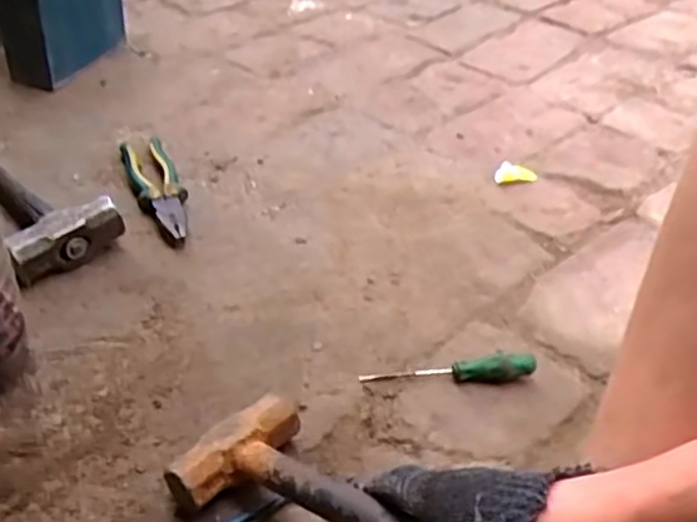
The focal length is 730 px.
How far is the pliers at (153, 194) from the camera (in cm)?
80.4
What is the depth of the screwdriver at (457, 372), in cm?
62.0
